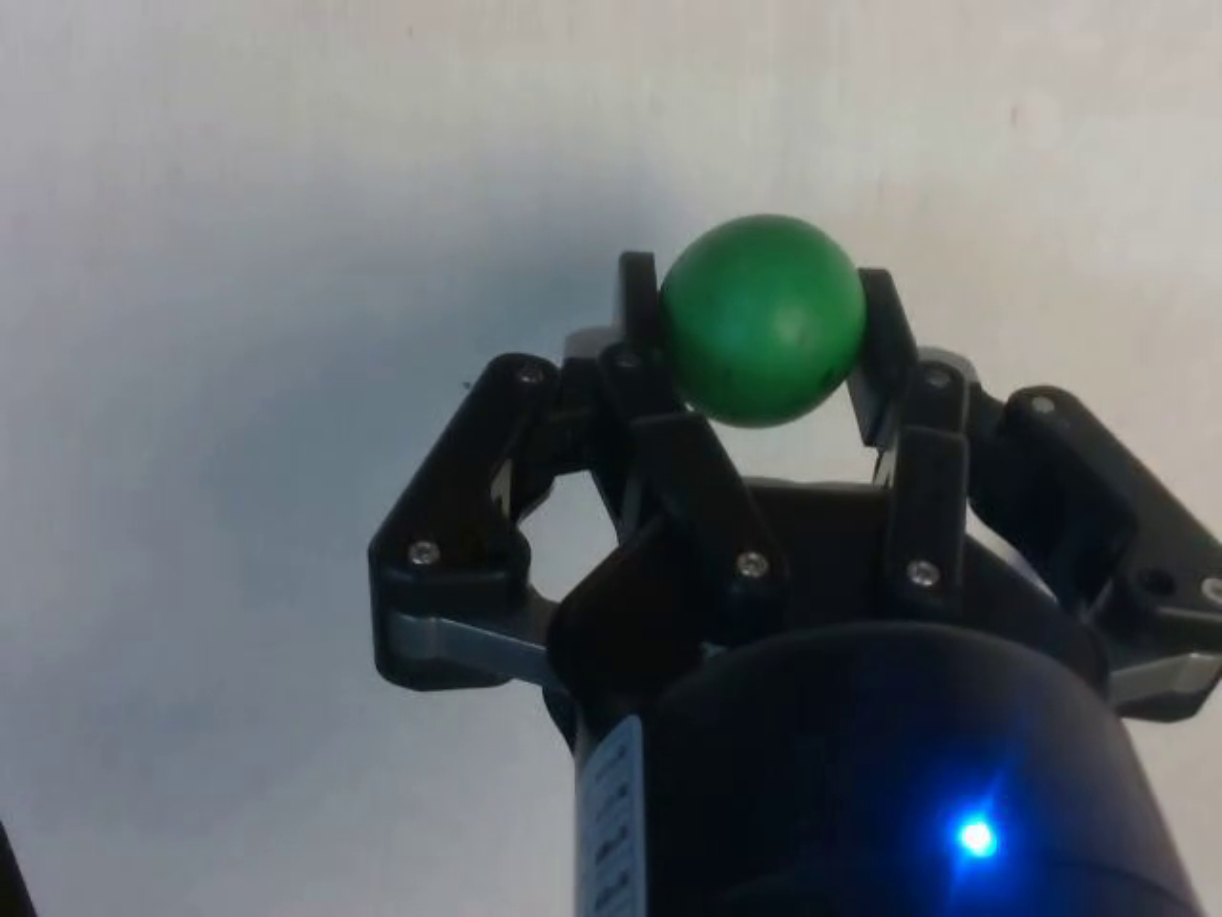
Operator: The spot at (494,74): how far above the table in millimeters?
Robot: It's 0 millimeters up.
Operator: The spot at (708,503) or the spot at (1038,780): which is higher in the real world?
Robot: The spot at (1038,780) is higher.
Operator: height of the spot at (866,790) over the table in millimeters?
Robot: Its height is 235 millimeters.
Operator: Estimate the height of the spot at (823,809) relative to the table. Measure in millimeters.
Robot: It's 236 millimeters up.
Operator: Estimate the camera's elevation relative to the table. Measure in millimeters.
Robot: The camera is at 305 millimeters.
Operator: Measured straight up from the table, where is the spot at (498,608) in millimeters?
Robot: It's 185 millimeters up.
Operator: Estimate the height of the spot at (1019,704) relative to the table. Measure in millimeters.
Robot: It's 225 millimeters up.
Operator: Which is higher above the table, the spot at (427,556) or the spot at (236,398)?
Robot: It's the spot at (427,556).
